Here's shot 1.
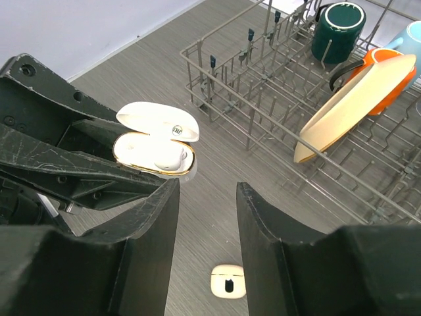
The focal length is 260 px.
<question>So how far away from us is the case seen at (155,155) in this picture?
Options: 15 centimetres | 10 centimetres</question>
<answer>15 centimetres</answer>
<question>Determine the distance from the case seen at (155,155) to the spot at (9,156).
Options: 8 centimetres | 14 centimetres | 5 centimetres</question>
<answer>8 centimetres</answer>
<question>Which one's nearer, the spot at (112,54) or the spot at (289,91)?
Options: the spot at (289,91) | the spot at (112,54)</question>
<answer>the spot at (289,91)</answer>
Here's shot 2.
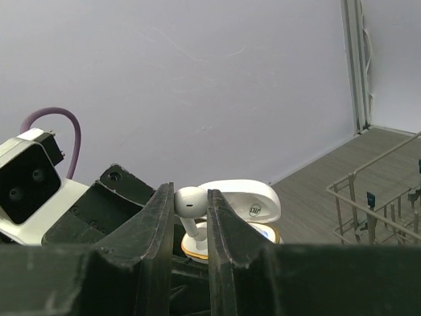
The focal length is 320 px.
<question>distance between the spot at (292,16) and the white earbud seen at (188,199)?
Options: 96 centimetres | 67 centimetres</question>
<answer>67 centimetres</answer>
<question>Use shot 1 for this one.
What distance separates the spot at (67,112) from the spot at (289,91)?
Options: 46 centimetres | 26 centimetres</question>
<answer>46 centimetres</answer>
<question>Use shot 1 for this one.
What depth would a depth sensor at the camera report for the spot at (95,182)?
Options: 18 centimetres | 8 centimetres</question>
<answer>18 centimetres</answer>
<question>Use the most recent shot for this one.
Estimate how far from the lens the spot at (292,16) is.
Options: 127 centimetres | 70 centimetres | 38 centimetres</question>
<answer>70 centimetres</answer>
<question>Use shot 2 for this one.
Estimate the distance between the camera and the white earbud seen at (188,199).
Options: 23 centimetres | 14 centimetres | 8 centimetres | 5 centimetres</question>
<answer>14 centimetres</answer>
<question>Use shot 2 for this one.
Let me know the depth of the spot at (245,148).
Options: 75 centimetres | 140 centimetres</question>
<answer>75 centimetres</answer>
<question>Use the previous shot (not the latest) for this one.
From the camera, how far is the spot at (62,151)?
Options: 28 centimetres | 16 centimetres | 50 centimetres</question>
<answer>16 centimetres</answer>
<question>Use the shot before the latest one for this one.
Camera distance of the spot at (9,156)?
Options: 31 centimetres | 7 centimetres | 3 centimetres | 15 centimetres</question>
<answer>15 centimetres</answer>
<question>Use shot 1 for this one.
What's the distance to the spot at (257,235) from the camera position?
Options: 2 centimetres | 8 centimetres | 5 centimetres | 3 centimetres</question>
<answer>8 centimetres</answer>
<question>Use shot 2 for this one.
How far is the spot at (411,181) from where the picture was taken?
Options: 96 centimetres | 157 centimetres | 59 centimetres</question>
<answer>59 centimetres</answer>
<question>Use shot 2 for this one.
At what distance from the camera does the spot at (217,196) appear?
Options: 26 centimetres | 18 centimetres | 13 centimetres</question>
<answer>13 centimetres</answer>
